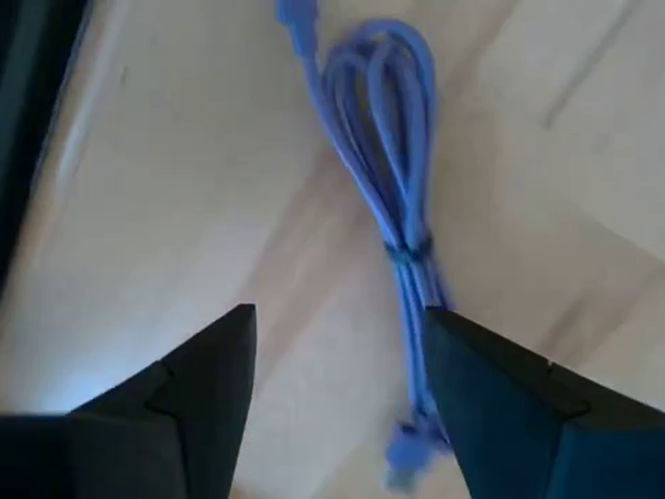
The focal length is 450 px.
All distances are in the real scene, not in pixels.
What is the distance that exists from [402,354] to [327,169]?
0.246ft

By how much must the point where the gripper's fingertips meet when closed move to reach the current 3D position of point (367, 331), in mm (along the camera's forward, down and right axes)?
(54, 12, 9)

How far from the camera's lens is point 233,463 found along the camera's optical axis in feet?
0.285

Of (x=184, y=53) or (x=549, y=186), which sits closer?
(x=184, y=53)

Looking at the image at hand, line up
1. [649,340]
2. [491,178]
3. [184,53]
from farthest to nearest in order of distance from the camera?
[649,340] → [491,178] → [184,53]

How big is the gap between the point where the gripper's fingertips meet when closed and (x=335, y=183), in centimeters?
4.9

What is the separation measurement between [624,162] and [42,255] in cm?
18.8

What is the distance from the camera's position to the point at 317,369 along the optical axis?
170 millimetres

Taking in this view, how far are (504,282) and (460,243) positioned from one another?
0.023 metres

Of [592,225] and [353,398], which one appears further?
[353,398]

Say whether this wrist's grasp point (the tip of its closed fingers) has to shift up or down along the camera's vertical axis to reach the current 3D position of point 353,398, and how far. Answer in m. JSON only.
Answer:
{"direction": "down", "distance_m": 0.040}

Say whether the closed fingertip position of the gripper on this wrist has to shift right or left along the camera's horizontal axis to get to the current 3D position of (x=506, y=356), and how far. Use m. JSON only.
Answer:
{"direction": "right", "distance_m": 0.027}

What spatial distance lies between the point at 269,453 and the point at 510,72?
166mm

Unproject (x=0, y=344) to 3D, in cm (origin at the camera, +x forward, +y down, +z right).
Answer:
(15.8, 3.5, -12.3)

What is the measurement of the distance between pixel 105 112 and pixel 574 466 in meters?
0.136

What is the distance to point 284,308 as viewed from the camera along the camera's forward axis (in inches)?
6.21

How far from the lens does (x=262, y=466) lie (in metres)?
0.191

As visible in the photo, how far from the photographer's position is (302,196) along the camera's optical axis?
0.141 meters

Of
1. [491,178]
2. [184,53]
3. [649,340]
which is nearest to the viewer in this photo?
[184,53]

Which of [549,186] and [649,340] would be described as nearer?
[549,186]

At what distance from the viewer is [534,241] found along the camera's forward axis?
0.152 meters

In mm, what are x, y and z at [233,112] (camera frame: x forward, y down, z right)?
(129, -40, -29)

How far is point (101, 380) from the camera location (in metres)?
0.167

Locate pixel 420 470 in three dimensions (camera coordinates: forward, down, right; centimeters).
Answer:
(19.6, 9.4, 3.7)

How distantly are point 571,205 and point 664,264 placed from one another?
1.65 inches

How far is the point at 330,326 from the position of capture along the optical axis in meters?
0.162

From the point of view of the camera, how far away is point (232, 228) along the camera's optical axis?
0.144 metres
